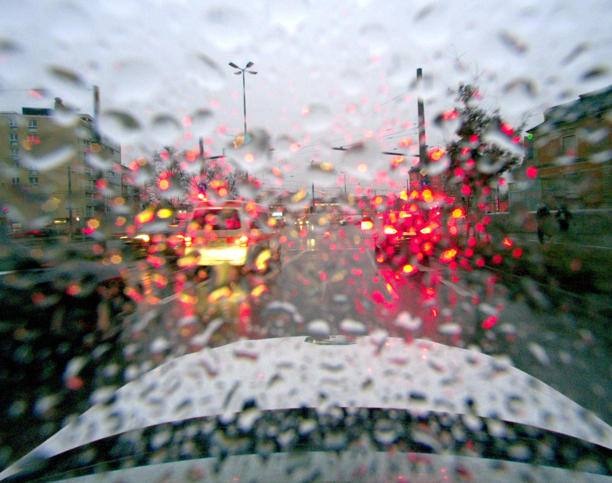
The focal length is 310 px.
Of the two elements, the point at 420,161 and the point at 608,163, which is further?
the point at 608,163

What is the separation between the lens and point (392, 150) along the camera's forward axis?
19236mm

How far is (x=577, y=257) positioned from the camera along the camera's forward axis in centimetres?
623

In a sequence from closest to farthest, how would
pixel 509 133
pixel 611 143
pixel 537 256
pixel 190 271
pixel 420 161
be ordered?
1. pixel 537 256
2. pixel 190 271
3. pixel 509 133
4. pixel 420 161
5. pixel 611 143

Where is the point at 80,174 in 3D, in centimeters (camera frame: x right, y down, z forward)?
(-4438, -1330, 6423)

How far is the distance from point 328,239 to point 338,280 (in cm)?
6001

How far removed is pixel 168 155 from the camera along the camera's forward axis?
18.5 meters

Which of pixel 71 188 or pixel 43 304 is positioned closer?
pixel 43 304

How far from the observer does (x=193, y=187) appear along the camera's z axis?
1927 centimetres

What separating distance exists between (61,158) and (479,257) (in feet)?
251

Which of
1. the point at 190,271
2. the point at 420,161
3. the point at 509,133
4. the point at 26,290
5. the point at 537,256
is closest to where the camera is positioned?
the point at 26,290

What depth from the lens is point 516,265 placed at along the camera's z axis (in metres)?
7.75

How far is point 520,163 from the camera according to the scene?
33.3ft

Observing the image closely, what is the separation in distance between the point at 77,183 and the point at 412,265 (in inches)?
2840

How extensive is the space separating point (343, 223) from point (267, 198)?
132 ft

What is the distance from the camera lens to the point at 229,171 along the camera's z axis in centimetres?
1938

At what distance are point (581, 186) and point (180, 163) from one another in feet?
126

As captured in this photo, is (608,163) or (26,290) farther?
(608,163)

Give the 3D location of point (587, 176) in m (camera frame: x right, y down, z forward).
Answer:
(29.21, -6.57, 30.28)

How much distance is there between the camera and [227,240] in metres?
8.83

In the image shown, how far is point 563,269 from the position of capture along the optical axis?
243 inches

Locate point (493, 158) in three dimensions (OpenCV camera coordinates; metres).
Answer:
(6.62, -2.90, 10.46)

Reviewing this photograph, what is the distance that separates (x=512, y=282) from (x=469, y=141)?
17.1 feet
